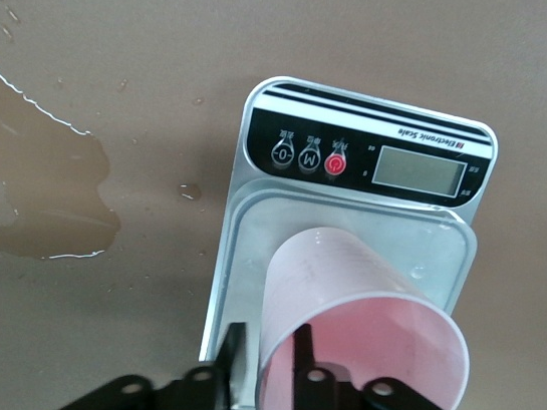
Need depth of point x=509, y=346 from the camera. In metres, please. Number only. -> 0.30
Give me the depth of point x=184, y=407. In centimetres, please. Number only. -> 10
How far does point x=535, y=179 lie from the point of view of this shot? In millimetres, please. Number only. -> 249
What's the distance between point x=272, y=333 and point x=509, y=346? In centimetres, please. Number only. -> 26
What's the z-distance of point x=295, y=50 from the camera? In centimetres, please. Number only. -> 20
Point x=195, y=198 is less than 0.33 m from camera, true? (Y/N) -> Y
